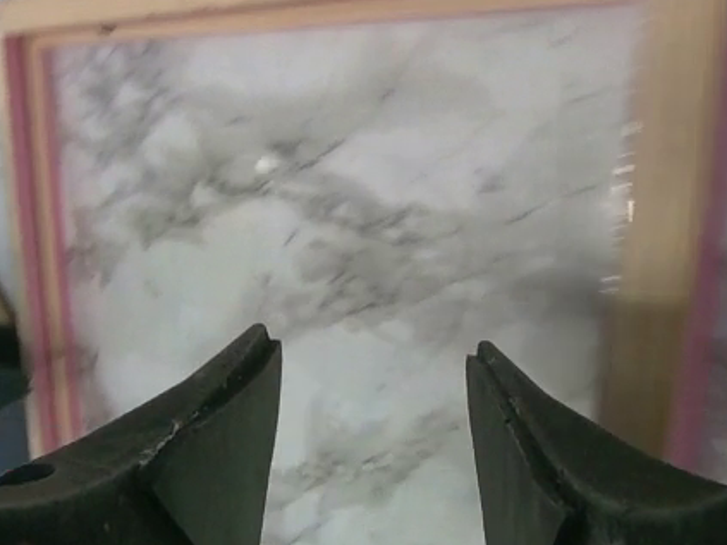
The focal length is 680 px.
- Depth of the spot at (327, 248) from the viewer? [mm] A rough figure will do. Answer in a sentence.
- It's roughly 218 mm from the lens.
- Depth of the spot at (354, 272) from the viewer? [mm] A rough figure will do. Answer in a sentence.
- It's roughly 211 mm from the lens.
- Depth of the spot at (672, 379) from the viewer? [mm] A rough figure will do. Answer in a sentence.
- It's roughly 145 mm from the lens.
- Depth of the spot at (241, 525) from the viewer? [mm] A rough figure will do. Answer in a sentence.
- It's roughly 115 mm from the lens.
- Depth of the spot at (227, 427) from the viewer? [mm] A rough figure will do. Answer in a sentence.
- It's roughly 106 mm from the lens.
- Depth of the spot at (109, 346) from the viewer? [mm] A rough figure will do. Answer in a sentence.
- It's roughly 340 mm from the lens.
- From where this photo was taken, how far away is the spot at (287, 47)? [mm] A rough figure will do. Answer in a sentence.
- Its depth is about 216 mm.
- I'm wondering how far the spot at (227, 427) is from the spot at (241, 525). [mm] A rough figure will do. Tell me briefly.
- Straight line: 21 mm.
